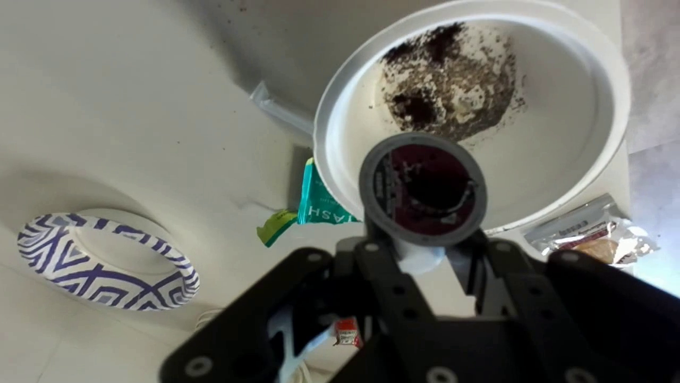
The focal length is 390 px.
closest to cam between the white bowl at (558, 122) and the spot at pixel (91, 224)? The white bowl at (558, 122).
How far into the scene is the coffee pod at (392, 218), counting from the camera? 142 mm.
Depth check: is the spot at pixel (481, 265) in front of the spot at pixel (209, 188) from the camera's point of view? Yes.
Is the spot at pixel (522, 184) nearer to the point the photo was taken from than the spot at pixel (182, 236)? Yes.
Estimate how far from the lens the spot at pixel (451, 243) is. 137 mm.
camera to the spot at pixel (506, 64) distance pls 219 mm.
